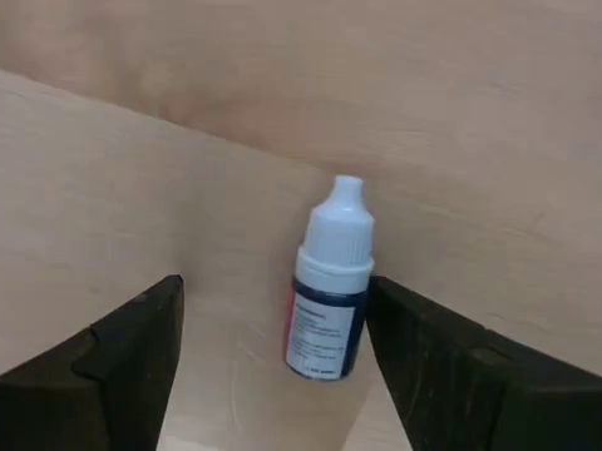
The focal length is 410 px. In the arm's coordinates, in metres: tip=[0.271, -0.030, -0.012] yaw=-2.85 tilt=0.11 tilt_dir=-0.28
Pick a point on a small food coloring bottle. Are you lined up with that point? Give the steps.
Small food coloring bottle: pixel (327, 307)
Going straight down, the gripper lands at: (283, 291)
Error right in the picture ≈ 0.010 m
Error up in the picture ≈ 0.004 m
Picture right, in the arm's axes = (cos(yaw), sin(yaw)) = (cos(-2.85), sin(-2.85)) = (-0.958, -0.287)
Picture up, in the arm's axes = (-sin(yaw), cos(yaw)) = (0.287, -0.958)
Move = error right · picture right + error up · picture up = 0.010 · (-0.958, -0.287) + 0.004 · (0.287, -0.958) = (-0.008, -0.007) m
Goal = tip + move = (0.271, -0.030) + (-0.008, -0.007) = (0.263, -0.037) m
Length of the move = √((-0.008)² + (-0.007)²) = 0.011 m
Lined up (within 0.02 m)? 0.011 < 0.02, so yes
